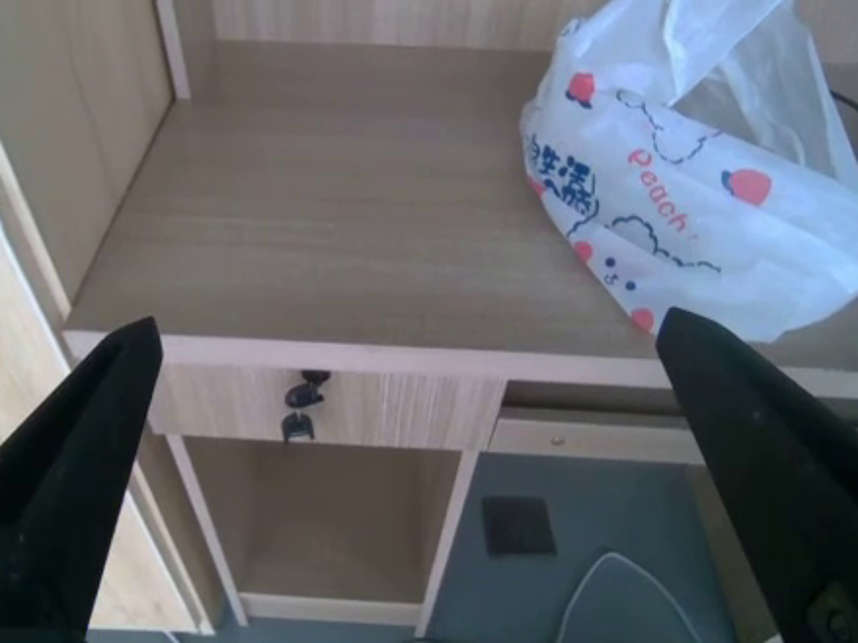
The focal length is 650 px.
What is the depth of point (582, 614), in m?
1.043
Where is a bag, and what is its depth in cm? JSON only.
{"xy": [691, 166], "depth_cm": 43.7}
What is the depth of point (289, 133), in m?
0.617
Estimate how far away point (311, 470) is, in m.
1.032
